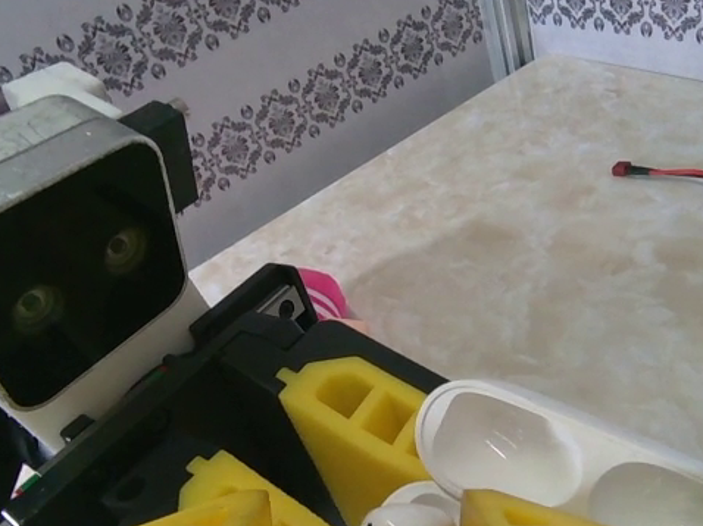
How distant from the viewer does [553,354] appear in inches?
14.45

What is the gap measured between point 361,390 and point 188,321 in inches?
2.12

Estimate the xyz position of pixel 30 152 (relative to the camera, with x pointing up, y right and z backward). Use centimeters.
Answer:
(1.7, -5.0, -9.2)

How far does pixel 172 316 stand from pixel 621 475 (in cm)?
10.9

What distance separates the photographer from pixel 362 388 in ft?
0.41

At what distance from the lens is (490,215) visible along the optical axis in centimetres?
50.4

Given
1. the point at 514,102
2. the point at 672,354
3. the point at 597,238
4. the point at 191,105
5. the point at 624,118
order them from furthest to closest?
the point at 514,102, the point at 191,105, the point at 624,118, the point at 597,238, the point at 672,354

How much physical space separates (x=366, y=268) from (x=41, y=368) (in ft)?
1.36

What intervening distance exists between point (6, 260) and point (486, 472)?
0.08 metres

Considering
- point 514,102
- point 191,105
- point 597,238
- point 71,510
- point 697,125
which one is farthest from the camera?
point 514,102

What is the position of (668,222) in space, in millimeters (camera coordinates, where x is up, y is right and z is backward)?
(30, 233, -420)

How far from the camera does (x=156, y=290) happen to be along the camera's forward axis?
0.381 ft

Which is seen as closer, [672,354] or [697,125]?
[672,354]

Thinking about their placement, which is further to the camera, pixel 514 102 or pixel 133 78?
pixel 514 102

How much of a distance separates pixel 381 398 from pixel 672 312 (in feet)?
1.01

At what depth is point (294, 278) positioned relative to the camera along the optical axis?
16.9cm

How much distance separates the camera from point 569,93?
0.62 metres

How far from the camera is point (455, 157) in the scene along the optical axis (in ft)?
1.97

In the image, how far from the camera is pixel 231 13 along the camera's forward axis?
0.59 meters

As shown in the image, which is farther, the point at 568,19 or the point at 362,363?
the point at 568,19

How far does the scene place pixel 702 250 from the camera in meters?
0.39

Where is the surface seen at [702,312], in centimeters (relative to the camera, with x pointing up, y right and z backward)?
(-3.1, 21.8, -35.1)

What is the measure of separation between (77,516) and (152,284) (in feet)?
0.16
